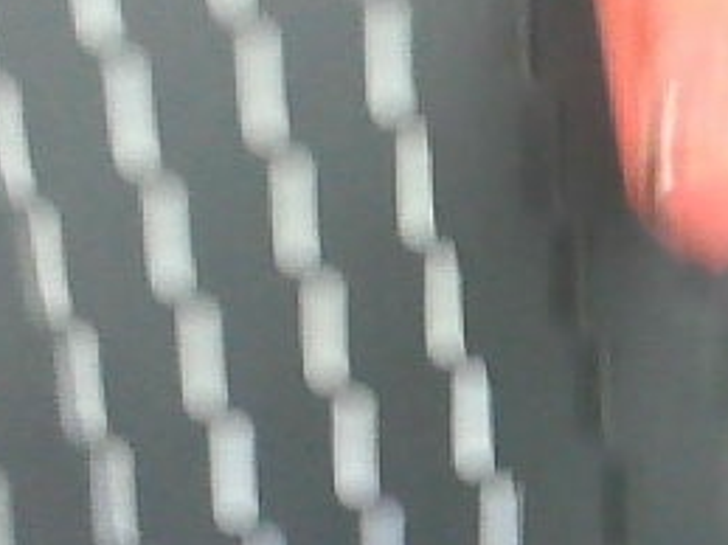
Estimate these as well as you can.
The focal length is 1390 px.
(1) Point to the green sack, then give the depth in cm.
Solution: Not visible
(2) Point to a blurry red blob.
Solution: 687,23
(3) please estimate depth for the spot at pixel 9,110
I need it in cm.
Solution: 16.4 centimeters
(4) Depth reading at the spot at pixel 150,428? I need it in cm.
Solution: 16.9 centimeters
